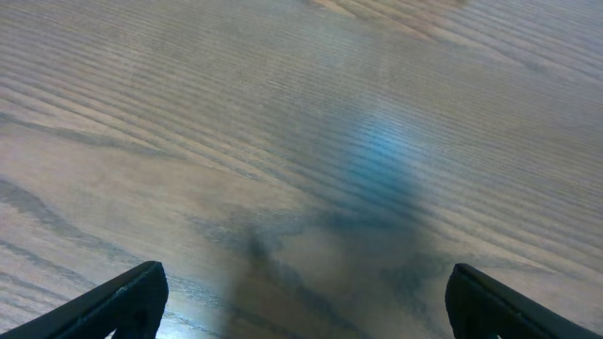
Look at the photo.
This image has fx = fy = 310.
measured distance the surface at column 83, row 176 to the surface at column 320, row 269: 16.1 centimeters
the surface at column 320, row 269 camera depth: 18.3 centimeters
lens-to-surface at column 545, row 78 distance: 26.7 centimeters
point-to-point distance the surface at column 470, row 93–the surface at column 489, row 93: 1.7 centimeters
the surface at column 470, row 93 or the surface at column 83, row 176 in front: the surface at column 83, row 176
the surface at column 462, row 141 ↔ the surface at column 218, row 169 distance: 18.0 centimeters
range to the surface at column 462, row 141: 23.1 centimeters
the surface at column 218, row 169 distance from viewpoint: 20.4 centimeters
